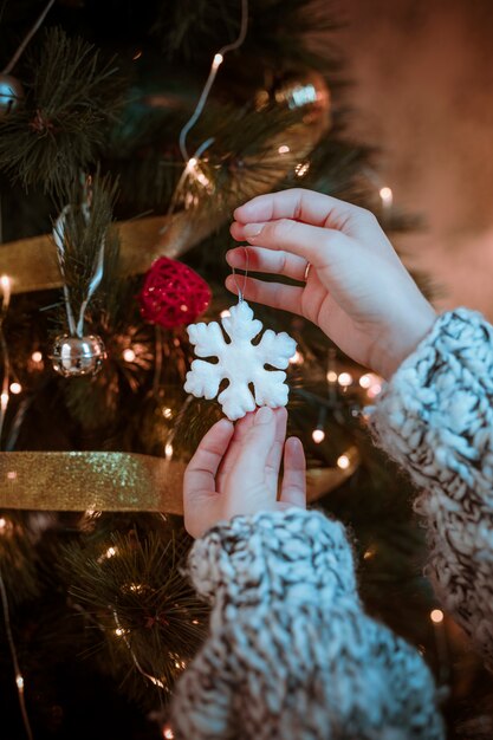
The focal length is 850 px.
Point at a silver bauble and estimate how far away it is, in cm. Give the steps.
Location: (78, 355)
Edge pixels: (51, 357), (105, 352)
Span in the image = sqrt((105 - 51)**2 + (357 - 352)**2) = 54 px
Physical span ~ 3.8 cm
Depth = focal length * physical span / span in the image = 850 * 3.8 / 54 = 59.8 cm
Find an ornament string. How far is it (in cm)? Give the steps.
Location: (93, 279)
Edge pixels: (71, 206), (80, 337)
Span in the image = sqrt((80 - 71)**2 + (337 - 206)**2) = 131 px
Physical span ~ 9.1 cm
Depth = focal length * physical span / span in the image = 850 * 9.1 / 131 = 59.0 cm
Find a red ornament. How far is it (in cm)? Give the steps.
Location: (173, 293)
Edge pixels: (141, 292), (211, 296)
Span in the image = sqrt((211 - 141)**2 + (296 - 292)**2) = 70 px
Physical span ~ 5.0 cm
Depth = focal length * physical span / span in the image = 850 * 5.0 / 70 = 60.7 cm
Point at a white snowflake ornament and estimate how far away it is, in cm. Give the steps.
Location: (239, 363)
Edge pixels: (190, 324), (285, 404)
Span in the image = sqrt((285 - 190)**2 + (404 - 324)**2) = 124 px
Physical span ~ 8.7 cm
Depth = focal length * physical span / span in the image = 850 * 8.7 / 124 = 59.6 cm
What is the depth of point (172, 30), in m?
0.69
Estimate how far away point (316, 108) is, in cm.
74.4
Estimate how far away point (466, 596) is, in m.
0.54
